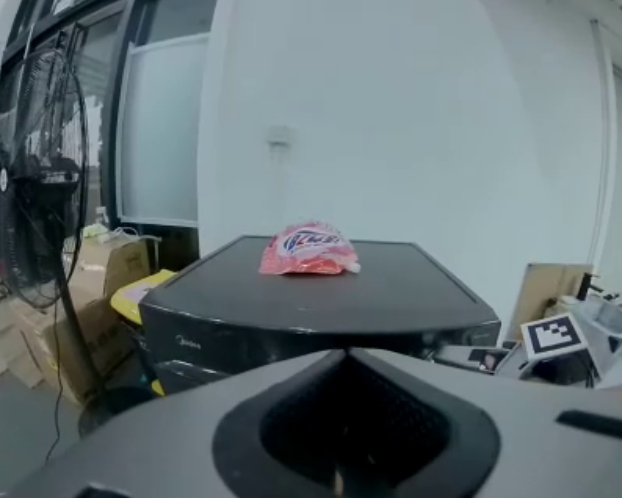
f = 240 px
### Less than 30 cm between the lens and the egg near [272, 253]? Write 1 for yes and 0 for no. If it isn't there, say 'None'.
None

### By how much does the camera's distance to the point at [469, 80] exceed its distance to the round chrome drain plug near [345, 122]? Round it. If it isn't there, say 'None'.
None

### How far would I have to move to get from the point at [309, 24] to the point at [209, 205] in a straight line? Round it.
About 94 cm, straight-line.

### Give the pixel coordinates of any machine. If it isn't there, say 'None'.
[306, 303]

